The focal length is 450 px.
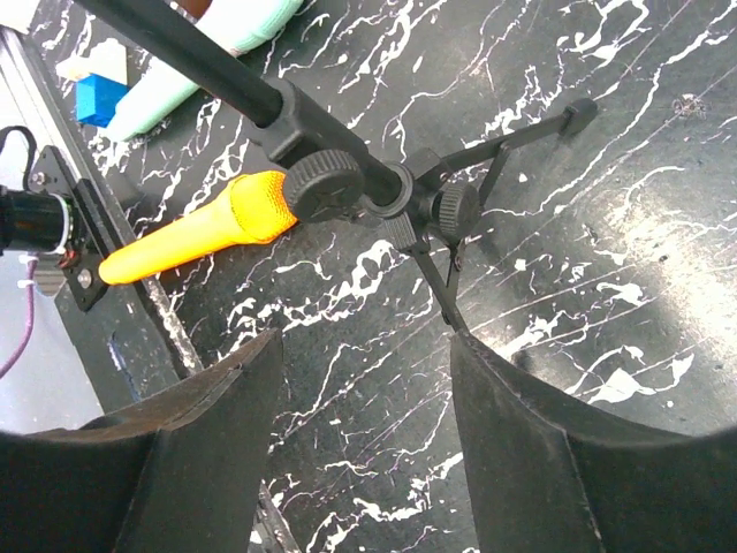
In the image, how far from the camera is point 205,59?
0.099 meters

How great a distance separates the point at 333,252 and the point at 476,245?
102mm

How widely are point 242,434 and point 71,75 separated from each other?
46.1 cm

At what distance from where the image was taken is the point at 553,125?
22.8cm

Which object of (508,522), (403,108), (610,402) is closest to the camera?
(508,522)

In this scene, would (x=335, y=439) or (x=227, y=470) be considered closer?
(x=227, y=470)

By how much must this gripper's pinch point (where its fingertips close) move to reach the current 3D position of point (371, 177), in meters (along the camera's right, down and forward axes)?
(0.002, -0.055, 0.005)

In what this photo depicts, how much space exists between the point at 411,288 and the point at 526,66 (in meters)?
0.145

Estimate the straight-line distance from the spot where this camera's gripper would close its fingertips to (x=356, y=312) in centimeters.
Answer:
16.1

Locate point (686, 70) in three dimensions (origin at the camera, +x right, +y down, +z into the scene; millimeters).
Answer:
(153, -101, 215)

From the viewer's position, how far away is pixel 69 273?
19.21 inches

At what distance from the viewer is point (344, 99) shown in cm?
31.4

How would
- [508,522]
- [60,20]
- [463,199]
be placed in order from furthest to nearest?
[60,20] > [463,199] > [508,522]

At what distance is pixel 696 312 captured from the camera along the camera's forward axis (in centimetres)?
21.4

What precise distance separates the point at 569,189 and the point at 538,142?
3.2 cm

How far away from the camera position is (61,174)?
0.493m

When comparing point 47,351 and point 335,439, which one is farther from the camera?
point 47,351

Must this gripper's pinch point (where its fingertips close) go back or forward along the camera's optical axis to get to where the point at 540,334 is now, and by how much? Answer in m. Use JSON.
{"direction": "forward", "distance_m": 0.100}

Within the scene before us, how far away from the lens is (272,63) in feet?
1.142

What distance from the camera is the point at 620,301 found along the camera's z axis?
0.754 feet

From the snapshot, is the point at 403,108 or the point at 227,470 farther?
the point at 403,108

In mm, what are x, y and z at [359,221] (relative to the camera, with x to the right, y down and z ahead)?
(-6, -40, 307)

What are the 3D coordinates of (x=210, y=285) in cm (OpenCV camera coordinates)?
(-13.5, 0.3, 38.3)

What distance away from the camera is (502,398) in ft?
0.302

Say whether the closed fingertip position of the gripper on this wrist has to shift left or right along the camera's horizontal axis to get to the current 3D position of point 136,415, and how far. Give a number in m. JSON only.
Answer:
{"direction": "left", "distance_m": 0.039}

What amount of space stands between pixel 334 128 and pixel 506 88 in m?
0.170

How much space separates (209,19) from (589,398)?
35.6cm
